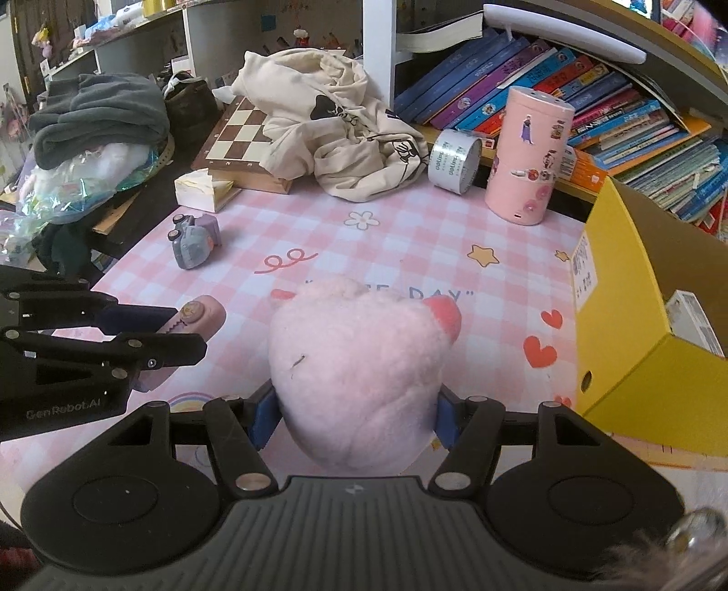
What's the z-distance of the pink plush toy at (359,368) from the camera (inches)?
around 4.0 in

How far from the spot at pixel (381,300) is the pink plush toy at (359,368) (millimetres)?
around 29 mm

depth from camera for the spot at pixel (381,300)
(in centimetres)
around 12.1 cm

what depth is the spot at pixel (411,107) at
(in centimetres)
around 48.9 cm

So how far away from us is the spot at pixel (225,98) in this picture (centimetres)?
around 46.9 cm

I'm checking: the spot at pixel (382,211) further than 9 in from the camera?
yep

